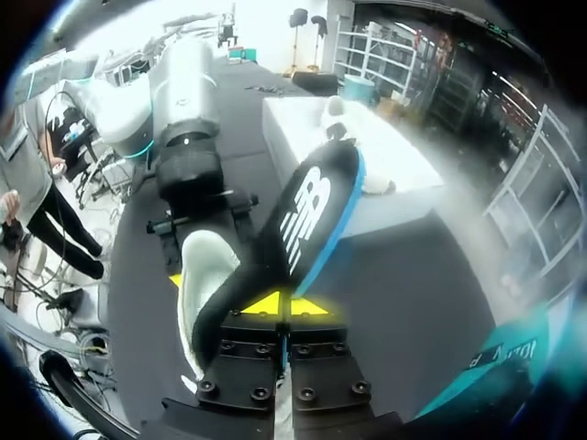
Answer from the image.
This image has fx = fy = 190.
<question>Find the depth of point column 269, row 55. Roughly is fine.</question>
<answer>Approx. 297 cm.</answer>
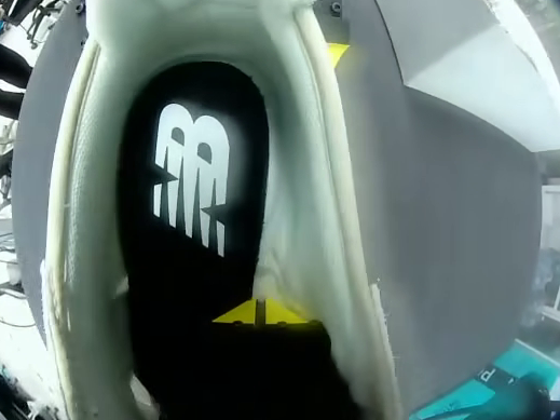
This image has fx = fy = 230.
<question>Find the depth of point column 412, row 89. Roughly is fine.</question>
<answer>Approx. 13 cm.</answer>
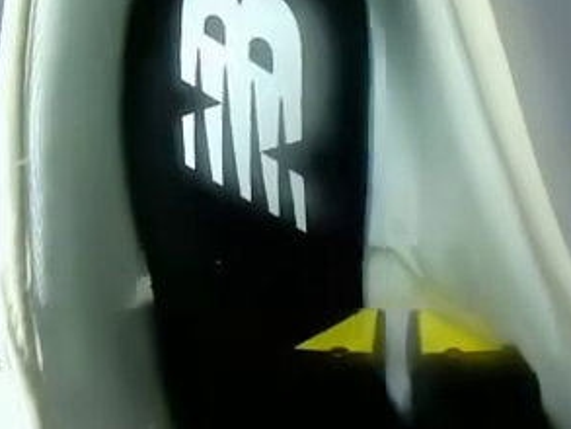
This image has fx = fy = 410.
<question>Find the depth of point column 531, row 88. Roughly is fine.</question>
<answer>Approx. 11 cm.</answer>
